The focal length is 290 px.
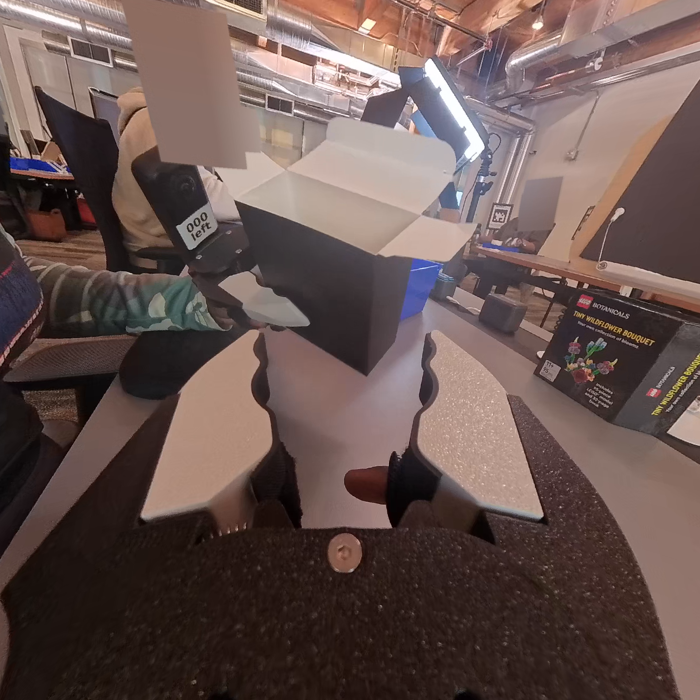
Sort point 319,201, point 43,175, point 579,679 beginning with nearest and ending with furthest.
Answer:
1. point 579,679
2. point 319,201
3. point 43,175

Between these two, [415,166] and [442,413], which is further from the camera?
[415,166]

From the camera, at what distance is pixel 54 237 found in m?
3.245

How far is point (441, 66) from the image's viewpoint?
2.573ft

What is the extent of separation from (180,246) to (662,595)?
440 mm

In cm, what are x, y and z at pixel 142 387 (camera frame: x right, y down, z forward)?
(-18.2, 3.3, 25.8)

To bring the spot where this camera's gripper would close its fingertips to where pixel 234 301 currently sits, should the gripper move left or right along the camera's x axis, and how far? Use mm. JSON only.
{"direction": "left", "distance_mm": 90}

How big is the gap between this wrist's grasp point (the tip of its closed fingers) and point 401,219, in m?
0.075

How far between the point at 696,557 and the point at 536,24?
5697mm

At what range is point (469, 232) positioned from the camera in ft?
0.479

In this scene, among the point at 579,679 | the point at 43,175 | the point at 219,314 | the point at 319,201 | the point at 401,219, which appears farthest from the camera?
the point at 43,175

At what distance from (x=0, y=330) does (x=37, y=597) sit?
0.189m

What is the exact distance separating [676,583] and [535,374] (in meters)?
0.281

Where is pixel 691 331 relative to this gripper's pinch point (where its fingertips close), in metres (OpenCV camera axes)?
(0.343, -0.011, 0.148)

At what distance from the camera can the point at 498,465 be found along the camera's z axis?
6.9 centimetres

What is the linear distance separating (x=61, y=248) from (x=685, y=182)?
174.11 inches

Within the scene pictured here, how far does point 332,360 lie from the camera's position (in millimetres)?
379

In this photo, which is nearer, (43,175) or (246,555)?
(246,555)

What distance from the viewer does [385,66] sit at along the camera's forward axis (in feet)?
13.275

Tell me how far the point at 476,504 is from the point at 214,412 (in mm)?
70

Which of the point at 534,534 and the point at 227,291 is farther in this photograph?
the point at 227,291

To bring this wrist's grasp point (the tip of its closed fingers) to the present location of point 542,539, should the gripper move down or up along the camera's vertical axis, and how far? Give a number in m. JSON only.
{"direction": "down", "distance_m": 0.044}

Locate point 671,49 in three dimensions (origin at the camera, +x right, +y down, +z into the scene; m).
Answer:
(3.662, -3.429, 3.350)

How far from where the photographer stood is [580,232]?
19.27 inches

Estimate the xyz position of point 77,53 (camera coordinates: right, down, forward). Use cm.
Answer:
(-417.1, -453.3, 449.4)

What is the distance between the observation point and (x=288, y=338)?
41.2 cm

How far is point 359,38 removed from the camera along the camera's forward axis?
381.6 centimetres
